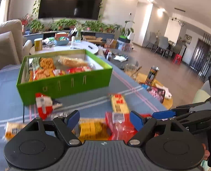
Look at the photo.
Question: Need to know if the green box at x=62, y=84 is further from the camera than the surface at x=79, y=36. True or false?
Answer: False.

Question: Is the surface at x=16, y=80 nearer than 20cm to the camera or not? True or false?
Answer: False.

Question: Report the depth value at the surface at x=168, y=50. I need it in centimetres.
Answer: Roughly 359cm from the viewpoint.

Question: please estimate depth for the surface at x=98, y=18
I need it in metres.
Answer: 2.46m.

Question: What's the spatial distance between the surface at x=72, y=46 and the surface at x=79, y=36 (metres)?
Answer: Looks like 0.32m.

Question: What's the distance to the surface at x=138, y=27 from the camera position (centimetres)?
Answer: Roughly 364cm from the viewpoint.

